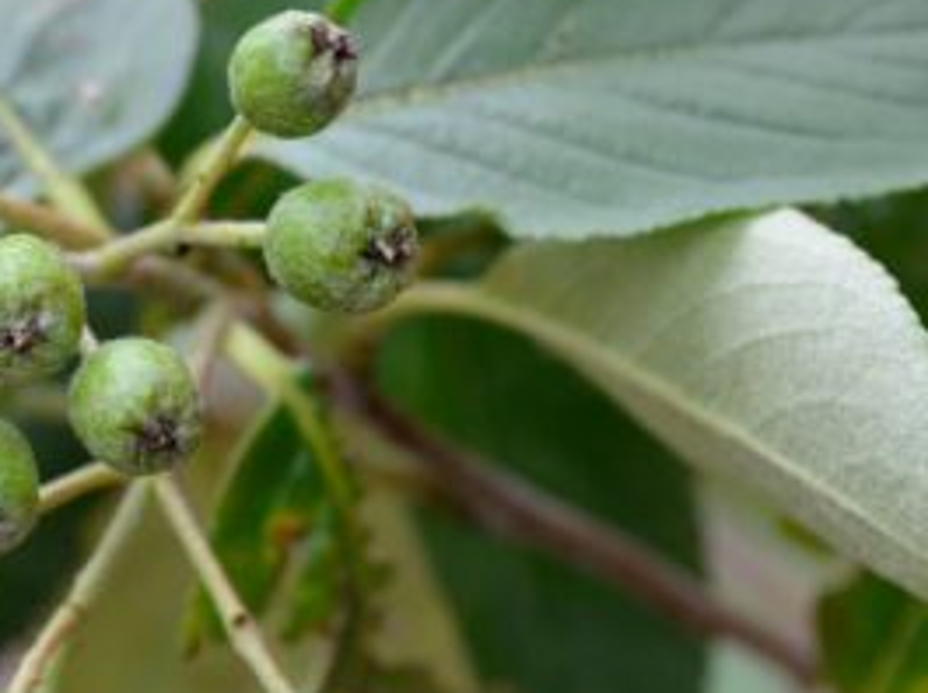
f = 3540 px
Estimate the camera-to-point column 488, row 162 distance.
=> Roughly 19.1 centimeters.
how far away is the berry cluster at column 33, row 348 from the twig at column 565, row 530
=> Roughly 6.1 centimeters.
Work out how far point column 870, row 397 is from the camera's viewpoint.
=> Roughly 17.7 centimeters.
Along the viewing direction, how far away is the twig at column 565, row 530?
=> Roughly 22.0 centimeters.
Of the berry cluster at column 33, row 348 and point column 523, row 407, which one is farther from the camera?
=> Point column 523, row 407.
